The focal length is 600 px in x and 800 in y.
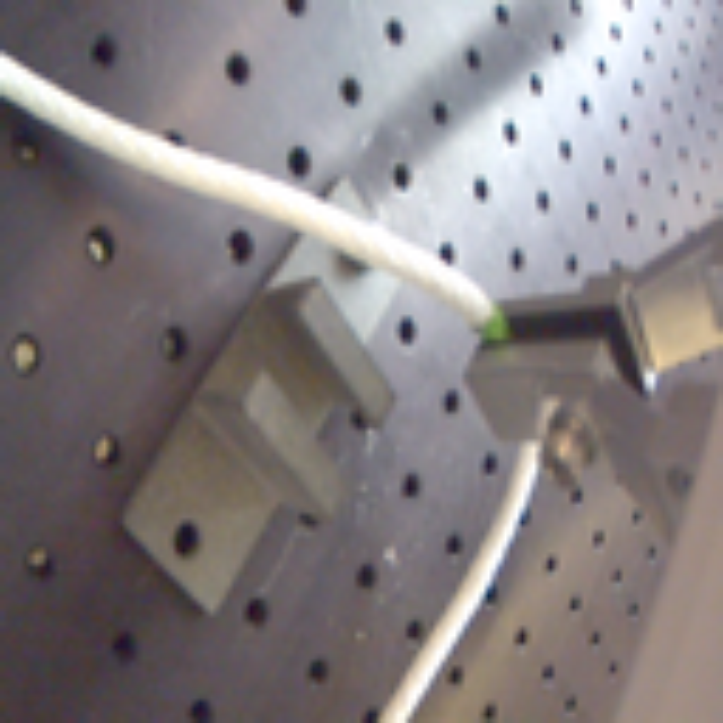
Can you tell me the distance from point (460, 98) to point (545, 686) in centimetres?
17.5

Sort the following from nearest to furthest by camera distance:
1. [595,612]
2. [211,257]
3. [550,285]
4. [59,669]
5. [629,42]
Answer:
[59,669] → [211,257] → [550,285] → [595,612] → [629,42]

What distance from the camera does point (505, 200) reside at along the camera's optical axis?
0.205m

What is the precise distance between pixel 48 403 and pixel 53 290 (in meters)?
0.019

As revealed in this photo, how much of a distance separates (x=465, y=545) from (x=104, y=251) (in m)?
0.132

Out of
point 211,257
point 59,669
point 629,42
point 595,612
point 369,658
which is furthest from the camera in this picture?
point 629,42

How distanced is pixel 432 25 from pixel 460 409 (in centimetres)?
9.6

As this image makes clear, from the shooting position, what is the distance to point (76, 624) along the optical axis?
0.395ft

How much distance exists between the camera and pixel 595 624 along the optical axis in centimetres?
24.5

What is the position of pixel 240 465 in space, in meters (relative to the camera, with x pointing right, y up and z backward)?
(-0.031, -0.018, -0.142)

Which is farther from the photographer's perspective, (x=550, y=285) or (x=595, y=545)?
(x=595, y=545)

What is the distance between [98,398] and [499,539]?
0.333ft

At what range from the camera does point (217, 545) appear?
138 millimetres

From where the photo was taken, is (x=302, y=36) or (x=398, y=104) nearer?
(x=302, y=36)

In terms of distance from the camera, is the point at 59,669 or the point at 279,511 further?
the point at 279,511

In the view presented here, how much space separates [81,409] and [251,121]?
6.9cm

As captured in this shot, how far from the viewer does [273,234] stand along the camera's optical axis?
0.495 feet

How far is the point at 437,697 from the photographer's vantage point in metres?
0.187

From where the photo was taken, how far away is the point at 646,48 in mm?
281

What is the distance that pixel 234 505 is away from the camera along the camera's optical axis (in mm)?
141

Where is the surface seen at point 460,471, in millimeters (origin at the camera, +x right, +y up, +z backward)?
(30, -26, -191)

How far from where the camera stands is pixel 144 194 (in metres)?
0.130

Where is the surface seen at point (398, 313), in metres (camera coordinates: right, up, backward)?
(0.009, 0.012, -0.176)
